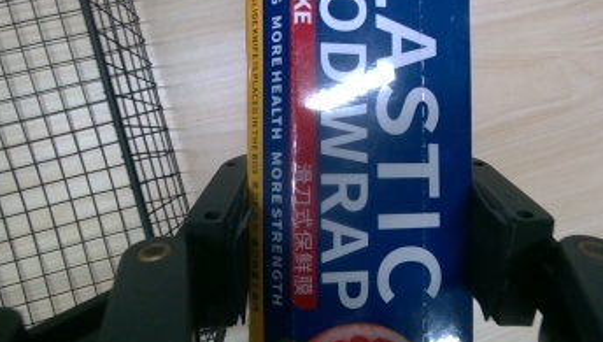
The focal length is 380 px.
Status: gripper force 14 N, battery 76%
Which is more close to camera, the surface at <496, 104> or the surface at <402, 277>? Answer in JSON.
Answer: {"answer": "surface at <402, 277>"}
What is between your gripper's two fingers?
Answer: a blue box of plastic food wrap
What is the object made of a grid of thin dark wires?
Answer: a wire basket
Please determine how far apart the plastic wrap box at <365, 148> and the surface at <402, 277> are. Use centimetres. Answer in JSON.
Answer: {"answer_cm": 2.8}
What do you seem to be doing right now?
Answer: gripping a box, maybe to pick or place it
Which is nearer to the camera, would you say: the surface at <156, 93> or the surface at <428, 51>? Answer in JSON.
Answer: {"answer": "surface at <428, 51>"}
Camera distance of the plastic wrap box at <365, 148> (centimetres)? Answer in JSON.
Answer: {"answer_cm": 7.9}
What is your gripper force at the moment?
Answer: 14 N
